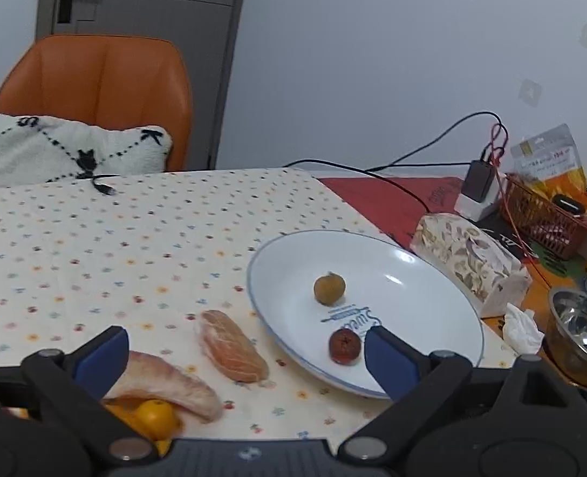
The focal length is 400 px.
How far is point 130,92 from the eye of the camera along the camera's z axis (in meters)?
0.81

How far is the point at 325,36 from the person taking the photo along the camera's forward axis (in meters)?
1.21

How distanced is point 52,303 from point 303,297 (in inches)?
8.28

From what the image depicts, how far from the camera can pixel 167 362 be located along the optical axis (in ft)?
0.85

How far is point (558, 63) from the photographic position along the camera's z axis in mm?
653

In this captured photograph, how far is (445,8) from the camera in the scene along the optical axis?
84.8 centimetres

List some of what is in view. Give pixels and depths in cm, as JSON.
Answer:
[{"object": "orange chair", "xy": [102, 90], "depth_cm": 80.5}, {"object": "dark red fruit", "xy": [344, 346], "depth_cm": 28.2}, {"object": "white plate", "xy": [414, 264], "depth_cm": 38.6}, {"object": "orange basket", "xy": [544, 220], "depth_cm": 63.7}, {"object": "pink pomelo-like wedge", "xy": [175, 386], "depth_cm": 21.9}, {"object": "patterned tissue box", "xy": [468, 258], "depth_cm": 40.3}]

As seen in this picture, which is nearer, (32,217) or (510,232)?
(32,217)

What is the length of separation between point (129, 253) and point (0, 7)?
56.05 inches

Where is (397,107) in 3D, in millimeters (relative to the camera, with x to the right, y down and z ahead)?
(293, -359, 1044)

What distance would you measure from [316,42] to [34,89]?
0.91 m

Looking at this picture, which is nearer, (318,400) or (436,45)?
(318,400)

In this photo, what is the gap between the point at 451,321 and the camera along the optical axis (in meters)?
0.34

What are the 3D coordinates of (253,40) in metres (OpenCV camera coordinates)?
(-0.153, -0.839, 1.547)

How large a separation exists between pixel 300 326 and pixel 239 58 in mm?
1603

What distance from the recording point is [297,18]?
1.30 metres

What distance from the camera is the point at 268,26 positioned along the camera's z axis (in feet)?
4.75

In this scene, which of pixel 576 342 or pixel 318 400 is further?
pixel 576 342
